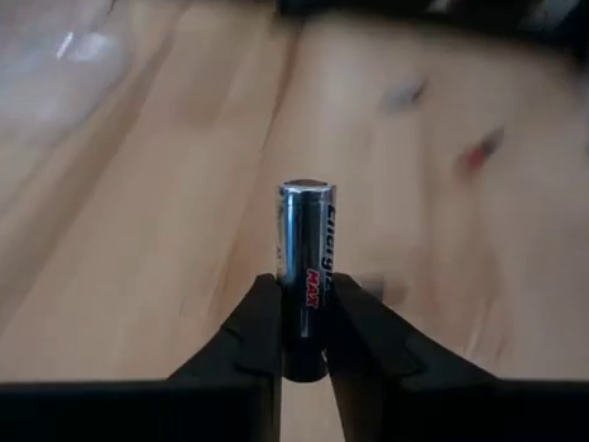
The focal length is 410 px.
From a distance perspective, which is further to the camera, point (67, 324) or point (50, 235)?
point (50, 235)

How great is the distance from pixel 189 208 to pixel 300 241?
0.707ft

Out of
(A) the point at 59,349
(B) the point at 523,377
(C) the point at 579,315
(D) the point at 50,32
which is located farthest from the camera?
(D) the point at 50,32

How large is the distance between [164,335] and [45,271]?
8.9 centimetres

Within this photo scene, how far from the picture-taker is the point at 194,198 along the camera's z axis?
30.0 cm

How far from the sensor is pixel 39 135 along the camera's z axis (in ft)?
1.048

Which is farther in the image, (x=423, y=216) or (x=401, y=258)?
(x=423, y=216)

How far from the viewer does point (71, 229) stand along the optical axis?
0.872 ft

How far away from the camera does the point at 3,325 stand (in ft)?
0.715

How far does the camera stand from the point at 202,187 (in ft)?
1.015

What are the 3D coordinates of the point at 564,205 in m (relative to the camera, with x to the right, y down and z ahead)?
(0.224, -0.013, 0.358)

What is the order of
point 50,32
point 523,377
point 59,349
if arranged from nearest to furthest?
point 59,349 < point 523,377 < point 50,32

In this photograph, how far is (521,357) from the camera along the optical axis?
0.850 ft

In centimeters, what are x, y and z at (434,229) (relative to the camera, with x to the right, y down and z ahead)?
(10.4, 0.6, 31.7)

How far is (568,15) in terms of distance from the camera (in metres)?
0.522

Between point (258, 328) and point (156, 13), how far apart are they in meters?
0.508

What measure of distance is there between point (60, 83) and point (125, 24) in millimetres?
128

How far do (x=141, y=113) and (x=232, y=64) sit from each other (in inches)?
4.85

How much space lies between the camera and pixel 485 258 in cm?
30.7

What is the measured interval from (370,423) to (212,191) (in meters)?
0.254

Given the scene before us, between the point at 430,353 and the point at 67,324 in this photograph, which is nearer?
the point at 430,353

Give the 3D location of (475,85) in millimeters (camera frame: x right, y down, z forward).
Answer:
(198, -148, 466)

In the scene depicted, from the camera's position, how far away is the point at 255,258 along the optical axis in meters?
0.275
